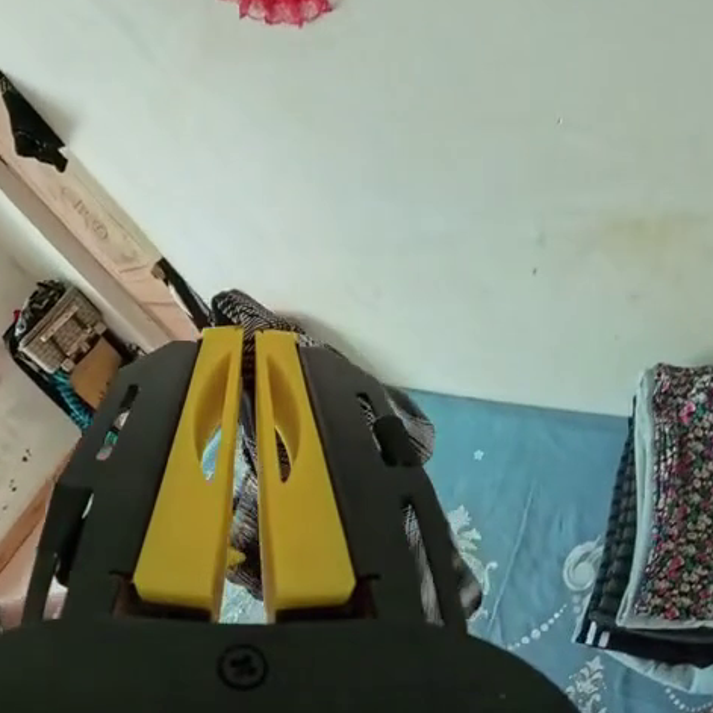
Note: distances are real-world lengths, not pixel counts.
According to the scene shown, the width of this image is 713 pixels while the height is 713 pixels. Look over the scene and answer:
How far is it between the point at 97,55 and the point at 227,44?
0.374 meters

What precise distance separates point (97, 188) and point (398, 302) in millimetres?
1058

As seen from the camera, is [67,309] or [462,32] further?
[67,309]

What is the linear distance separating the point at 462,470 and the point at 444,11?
2.821 ft

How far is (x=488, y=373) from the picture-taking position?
976mm

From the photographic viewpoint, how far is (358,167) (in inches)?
26.95

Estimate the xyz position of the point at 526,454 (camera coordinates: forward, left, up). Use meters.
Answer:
(0.908, -0.378, -0.211)

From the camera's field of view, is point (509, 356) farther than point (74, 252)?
No

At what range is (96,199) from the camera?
1.259 m

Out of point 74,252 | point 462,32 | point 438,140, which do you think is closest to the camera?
point 462,32

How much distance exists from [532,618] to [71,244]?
231.2 cm

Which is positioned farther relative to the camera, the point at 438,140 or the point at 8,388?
the point at 8,388

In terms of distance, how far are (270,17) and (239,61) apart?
110 mm

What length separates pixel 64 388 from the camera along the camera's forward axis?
2.163 meters

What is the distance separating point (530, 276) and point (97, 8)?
3.097 feet

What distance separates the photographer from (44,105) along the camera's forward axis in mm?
847

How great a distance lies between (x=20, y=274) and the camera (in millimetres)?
2311

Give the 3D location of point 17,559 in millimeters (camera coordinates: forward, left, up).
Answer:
(2412, 2563, -1687)

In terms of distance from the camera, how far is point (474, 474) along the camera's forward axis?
93.7 centimetres

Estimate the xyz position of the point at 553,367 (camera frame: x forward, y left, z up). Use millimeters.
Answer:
(855, -410, -23)

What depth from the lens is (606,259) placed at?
607mm

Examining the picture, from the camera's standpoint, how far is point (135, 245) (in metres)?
1.439

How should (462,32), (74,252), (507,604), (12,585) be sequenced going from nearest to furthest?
(462,32), (507,604), (74,252), (12,585)
